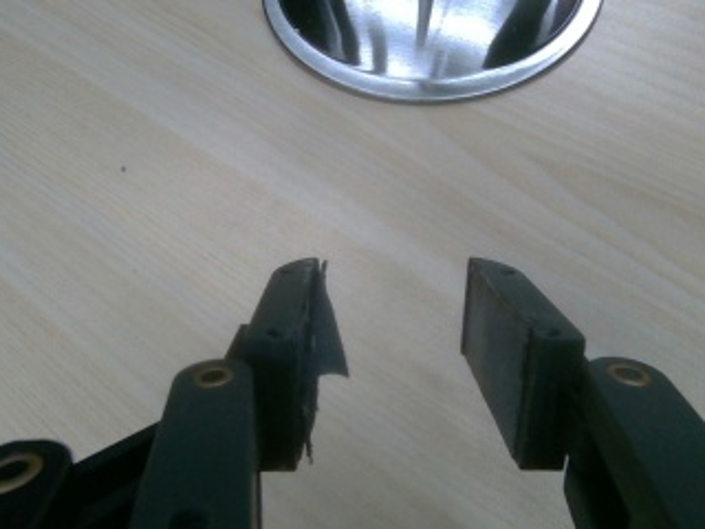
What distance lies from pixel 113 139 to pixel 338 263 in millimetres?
108

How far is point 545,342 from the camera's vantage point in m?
0.071

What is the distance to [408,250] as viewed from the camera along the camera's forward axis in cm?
16.3

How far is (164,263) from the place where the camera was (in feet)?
0.556

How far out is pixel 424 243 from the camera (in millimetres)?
163

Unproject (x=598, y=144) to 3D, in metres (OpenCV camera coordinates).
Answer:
(0.088, -0.043, 0.171)

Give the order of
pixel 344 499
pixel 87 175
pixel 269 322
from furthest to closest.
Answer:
pixel 87 175, pixel 344 499, pixel 269 322

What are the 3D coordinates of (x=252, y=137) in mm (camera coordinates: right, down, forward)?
(-39, -49, 186)

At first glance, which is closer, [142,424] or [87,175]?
[142,424]

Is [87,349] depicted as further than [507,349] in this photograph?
Yes

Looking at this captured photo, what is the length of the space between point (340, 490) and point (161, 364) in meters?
0.070

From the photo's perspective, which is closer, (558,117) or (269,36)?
(558,117)

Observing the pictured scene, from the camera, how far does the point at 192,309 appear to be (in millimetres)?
162

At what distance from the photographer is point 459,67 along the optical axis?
0.606 feet

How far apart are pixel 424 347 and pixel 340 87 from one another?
108 millimetres

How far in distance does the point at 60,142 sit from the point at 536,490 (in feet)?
0.701

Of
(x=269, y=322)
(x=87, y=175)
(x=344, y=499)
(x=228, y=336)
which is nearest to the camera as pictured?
(x=269, y=322)

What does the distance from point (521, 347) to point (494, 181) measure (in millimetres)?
106

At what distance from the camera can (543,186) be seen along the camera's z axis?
16.7 centimetres

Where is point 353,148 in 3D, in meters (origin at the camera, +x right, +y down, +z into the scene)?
(0.000, -0.043, 0.179)

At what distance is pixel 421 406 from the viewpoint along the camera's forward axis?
0.144 meters

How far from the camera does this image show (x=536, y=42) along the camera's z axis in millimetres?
185

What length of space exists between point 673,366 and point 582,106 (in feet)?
0.315
